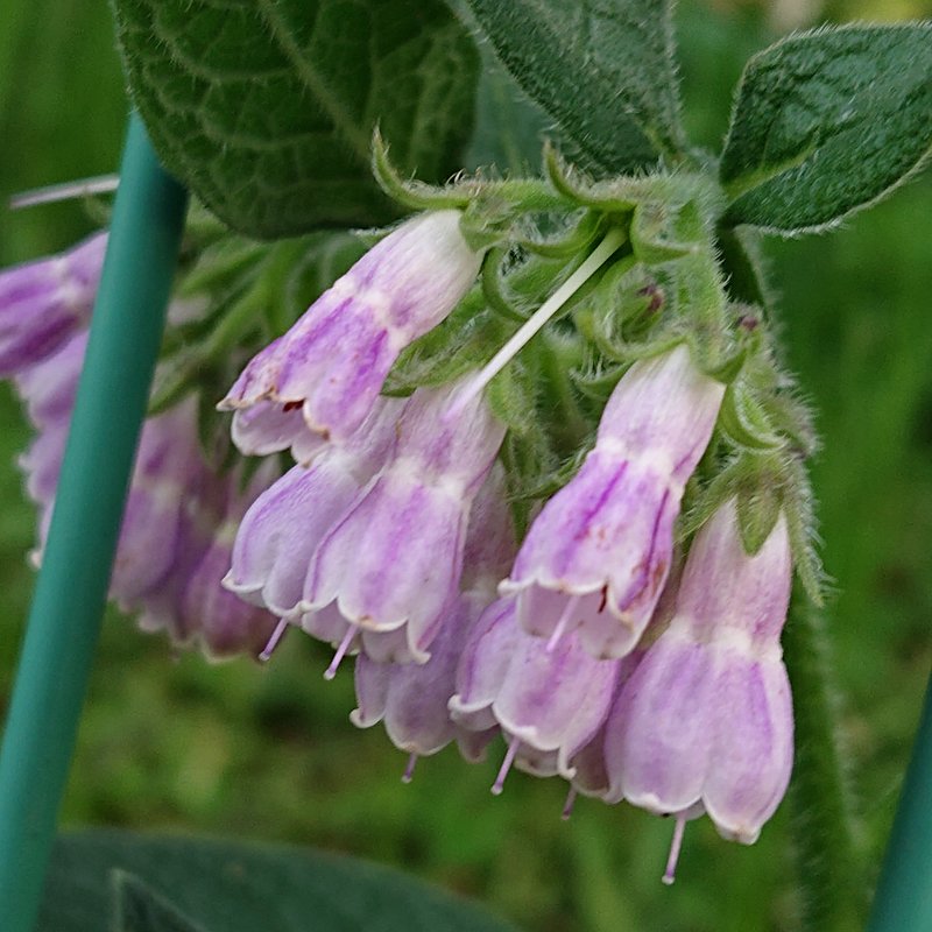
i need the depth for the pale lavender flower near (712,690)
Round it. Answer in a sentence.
The camera's distance to the pale lavender flower near (712,690) comes out to 4 inches.
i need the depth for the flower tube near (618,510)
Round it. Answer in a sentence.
The camera's distance to the flower tube near (618,510) comes out to 4 inches.
